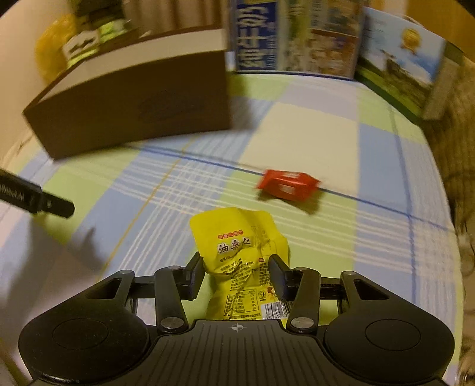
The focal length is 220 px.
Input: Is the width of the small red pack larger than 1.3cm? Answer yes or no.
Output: yes
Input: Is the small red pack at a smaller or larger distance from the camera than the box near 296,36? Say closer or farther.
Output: closer
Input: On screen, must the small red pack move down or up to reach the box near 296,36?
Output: up
